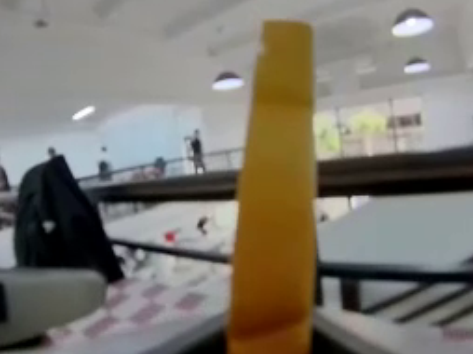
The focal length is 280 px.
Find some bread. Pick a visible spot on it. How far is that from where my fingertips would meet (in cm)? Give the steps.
Where the fingertips would meet: pixel (246, 306), depth ~ 10.7 cm
Bread: pixel (270, 200), depth ~ 8.4 cm
Forward = object depth - fingertip depth = 8.4 - 10.7 = -2.3 cm
Right of the fingertips ~ 0.9 cm
Down from the fingertips ~ -4.5 cm
Straight-line distance = sqrt(forward**2 + right**2 + down**2) = sqrt((-2.3)**2 + 0.9**2 + (-4.5)**2) = 5.1 cm
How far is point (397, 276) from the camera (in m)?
0.519
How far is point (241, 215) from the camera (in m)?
0.083
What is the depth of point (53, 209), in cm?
68.9
